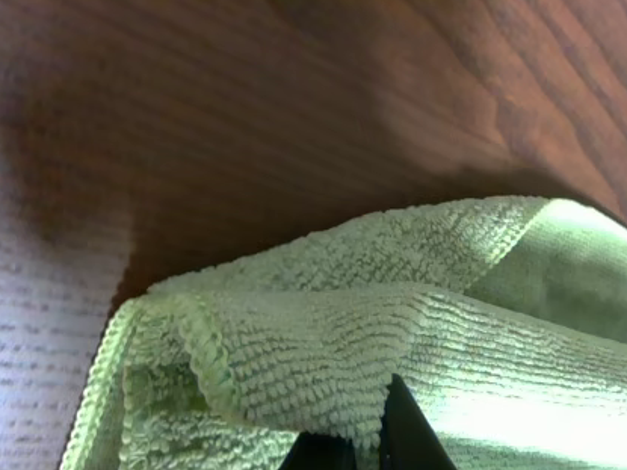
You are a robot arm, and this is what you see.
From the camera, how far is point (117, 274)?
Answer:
Roughly 4.4in.
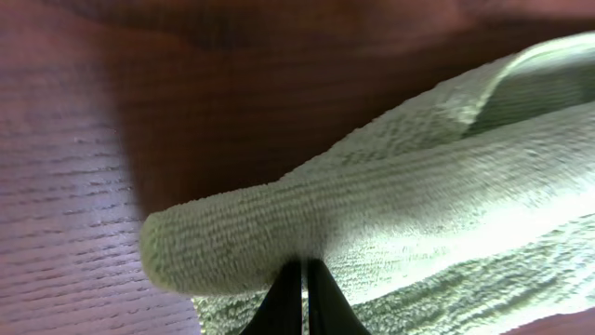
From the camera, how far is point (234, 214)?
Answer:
Roughly 2.8in.
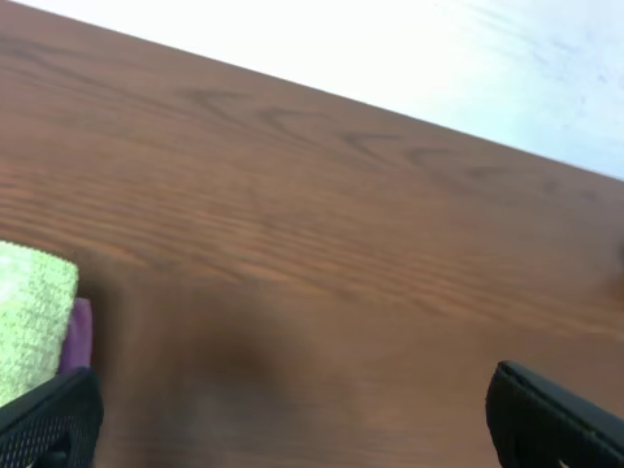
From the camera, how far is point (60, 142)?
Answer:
Roughly 14.8in.
